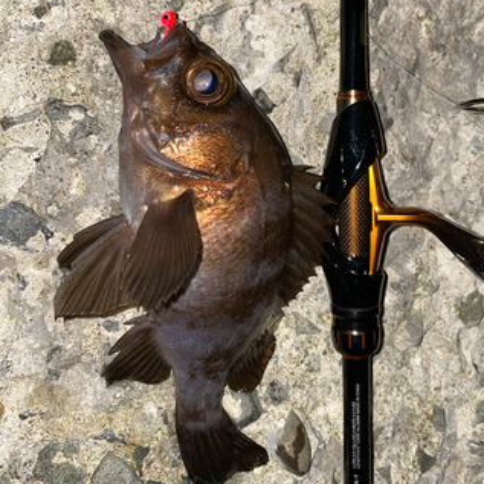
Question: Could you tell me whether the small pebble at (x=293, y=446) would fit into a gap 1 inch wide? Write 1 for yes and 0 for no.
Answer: 1

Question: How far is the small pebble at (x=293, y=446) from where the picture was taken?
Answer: 17.4 inches.

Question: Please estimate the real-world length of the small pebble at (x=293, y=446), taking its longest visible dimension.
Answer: 1.1 inches.

